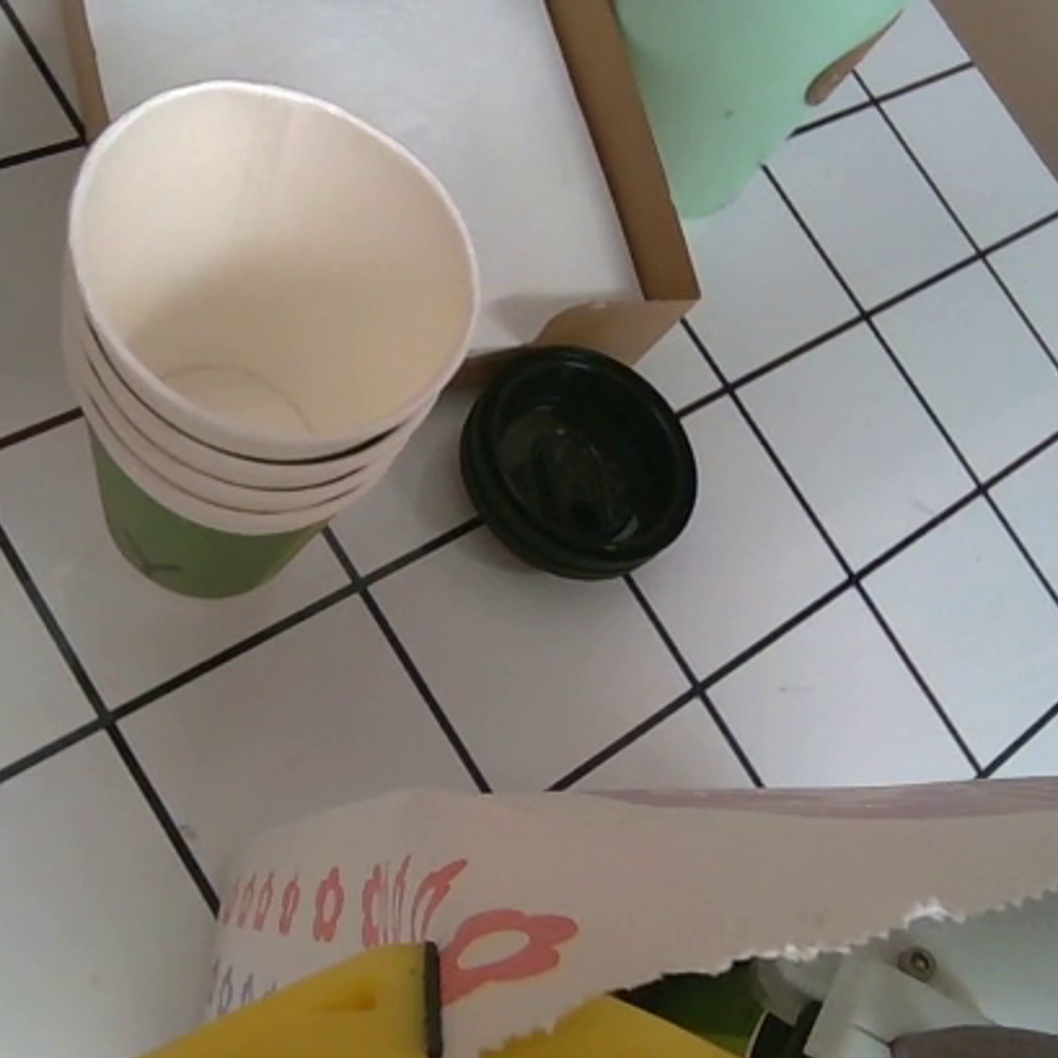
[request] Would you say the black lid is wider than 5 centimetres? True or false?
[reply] True
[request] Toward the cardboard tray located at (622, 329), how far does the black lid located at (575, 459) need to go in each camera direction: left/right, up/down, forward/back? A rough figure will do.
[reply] Right 2 centimetres; up 5 centimetres; back 0 centimetres
